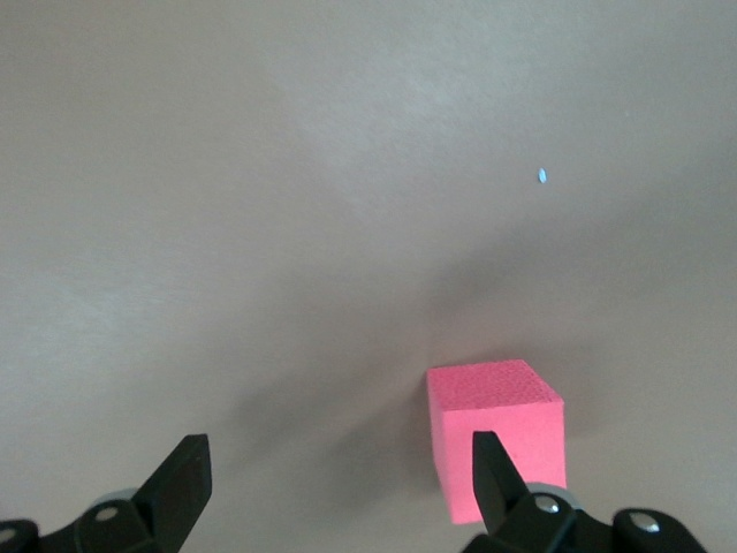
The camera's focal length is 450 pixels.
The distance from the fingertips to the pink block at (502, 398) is 10.4 centimeters.
